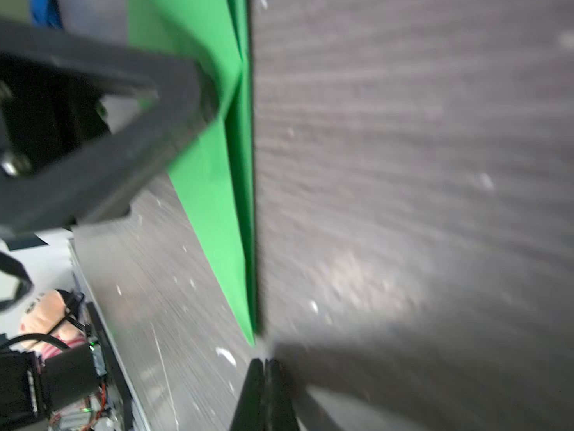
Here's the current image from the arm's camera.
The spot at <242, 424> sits 64 mm from the camera.
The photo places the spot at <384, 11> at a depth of 53 mm.
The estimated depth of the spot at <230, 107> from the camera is 86 mm.
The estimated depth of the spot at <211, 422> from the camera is 139 mm.
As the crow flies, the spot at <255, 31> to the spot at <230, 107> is 21 mm.
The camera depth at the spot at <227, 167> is 88 mm.
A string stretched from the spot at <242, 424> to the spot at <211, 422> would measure 99 mm.
